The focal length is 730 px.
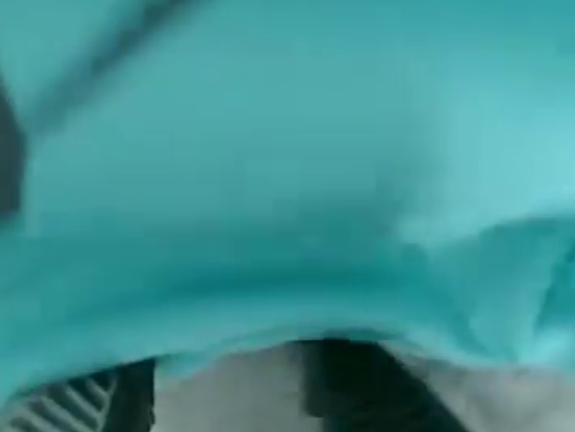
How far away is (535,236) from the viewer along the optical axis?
0.119m

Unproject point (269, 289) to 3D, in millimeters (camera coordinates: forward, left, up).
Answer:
(114, 3, -11)

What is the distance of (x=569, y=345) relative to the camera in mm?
125

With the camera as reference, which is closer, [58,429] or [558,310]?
[58,429]

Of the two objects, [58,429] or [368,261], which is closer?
[58,429]

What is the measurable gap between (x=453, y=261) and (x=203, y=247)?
0.040 meters

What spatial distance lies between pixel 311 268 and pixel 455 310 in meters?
0.025

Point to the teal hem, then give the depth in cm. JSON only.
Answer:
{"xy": [239, 228], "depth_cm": 11.0}

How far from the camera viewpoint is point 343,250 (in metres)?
0.114

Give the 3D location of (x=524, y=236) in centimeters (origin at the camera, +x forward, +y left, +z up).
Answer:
(11.9, -3.7, -0.3)

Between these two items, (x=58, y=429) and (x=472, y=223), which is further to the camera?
(x=472, y=223)

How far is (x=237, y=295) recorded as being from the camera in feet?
0.371

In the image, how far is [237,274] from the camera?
0.371 ft

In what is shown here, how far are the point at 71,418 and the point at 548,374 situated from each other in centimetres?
8.6

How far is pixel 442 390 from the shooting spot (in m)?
0.136

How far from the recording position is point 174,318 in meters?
0.111

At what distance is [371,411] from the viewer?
0.343 ft
